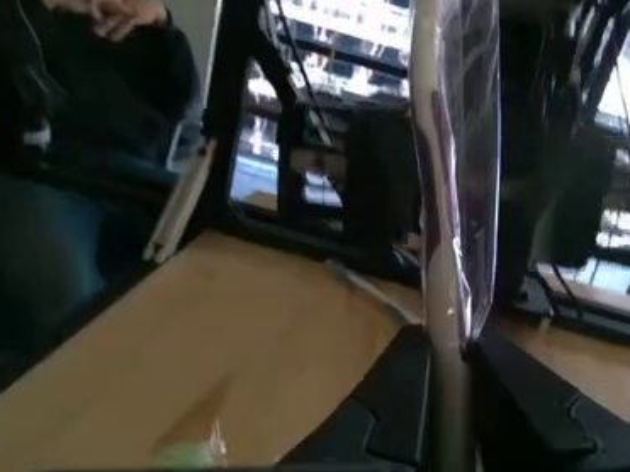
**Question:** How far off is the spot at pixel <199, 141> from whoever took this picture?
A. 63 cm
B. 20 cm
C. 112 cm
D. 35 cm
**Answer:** A.

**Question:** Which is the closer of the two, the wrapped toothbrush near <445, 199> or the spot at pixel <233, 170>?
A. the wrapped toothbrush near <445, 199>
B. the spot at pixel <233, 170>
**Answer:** A.

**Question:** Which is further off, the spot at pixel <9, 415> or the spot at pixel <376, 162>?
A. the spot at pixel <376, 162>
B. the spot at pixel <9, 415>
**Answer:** B.

